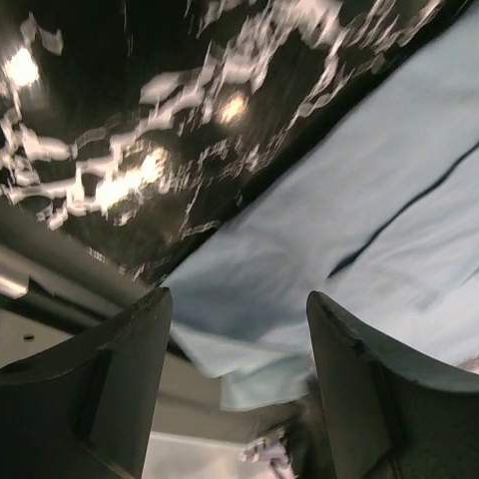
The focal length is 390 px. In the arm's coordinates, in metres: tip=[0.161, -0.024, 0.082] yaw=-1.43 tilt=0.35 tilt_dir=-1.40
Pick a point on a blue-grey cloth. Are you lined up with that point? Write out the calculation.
Blue-grey cloth: pixel (436, 281)
Spot straight below the gripper: (192, 178)
Offset right in the image ~ 0.227 m
Offset up in the image ~ -0.183 m
Image right, in the arm's axes = (cos(yaw), sin(yaw)) = (cos(-1.43), sin(-1.43)) = (0.140, -0.990)
Image up, in the arm's axes = (-sin(yaw), cos(yaw)) = (0.990, 0.140)
Move = offset right * image right + offset up * image up = 0.227 * (0.140, -0.990) + (-0.183) * (0.990, 0.140) = (-0.149, -0.250) m
Goal = tip + move = (0.161, -0.024) + (-0.149, -0.250) = (0.012, -0.274) m
Distance to move = sqrt((-0.149)**2 + (-0.250)**2) = 0.291 m
Lined up (within 0.02 m)? 0.291 >= 0.02, so no
